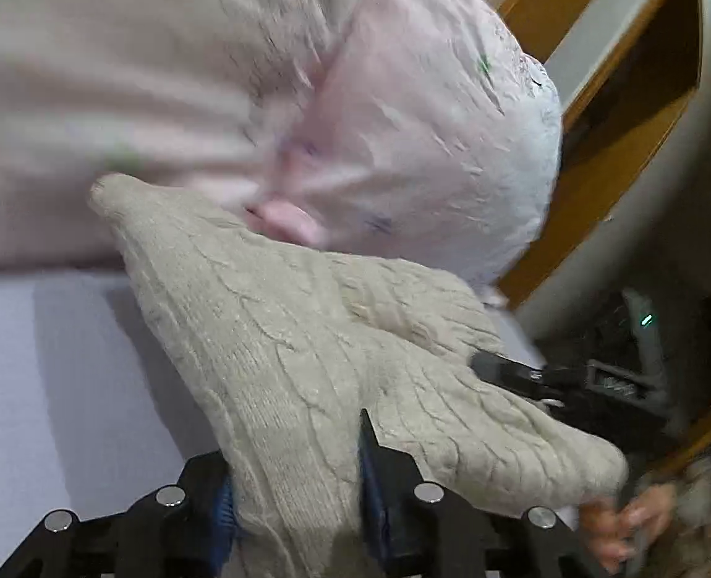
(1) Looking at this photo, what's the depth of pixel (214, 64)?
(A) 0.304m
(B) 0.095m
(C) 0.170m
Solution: (C)
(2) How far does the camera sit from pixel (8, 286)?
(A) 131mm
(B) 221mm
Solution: (A)
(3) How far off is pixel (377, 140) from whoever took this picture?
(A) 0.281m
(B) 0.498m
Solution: (A)
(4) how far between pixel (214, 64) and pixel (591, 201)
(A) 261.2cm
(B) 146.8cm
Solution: (B)
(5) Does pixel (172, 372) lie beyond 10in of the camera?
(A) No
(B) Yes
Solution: (A)
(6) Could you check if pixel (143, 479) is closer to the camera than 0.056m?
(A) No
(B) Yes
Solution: (A)
